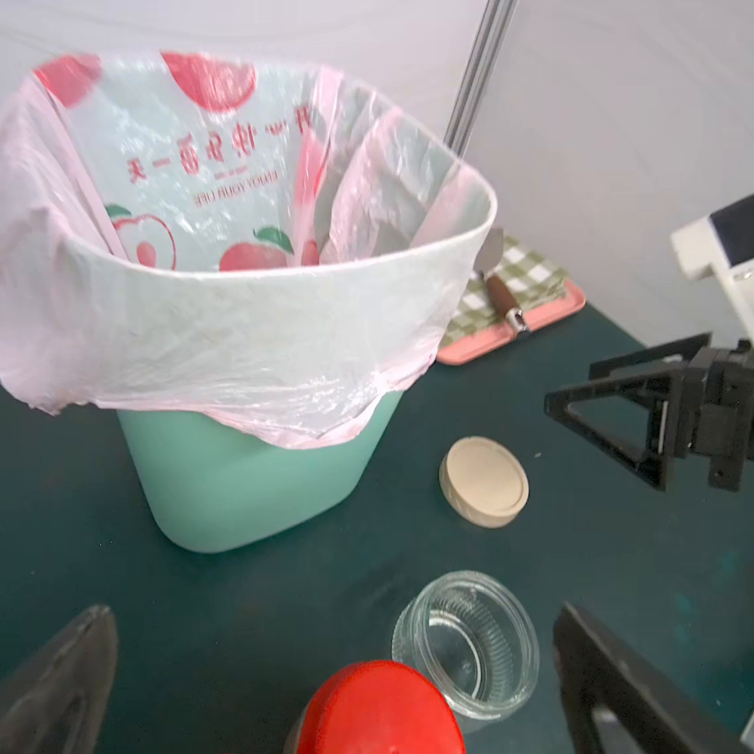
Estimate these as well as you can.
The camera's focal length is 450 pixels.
Suppose you skip the empty jar except when it is farther from the camera than the red lids. Do you skip the empty jar?
No
If the lens is focused on the empty jar, should I tell the photographer to turn the focus nearer or farther to sharpen the red lids?
Nearer
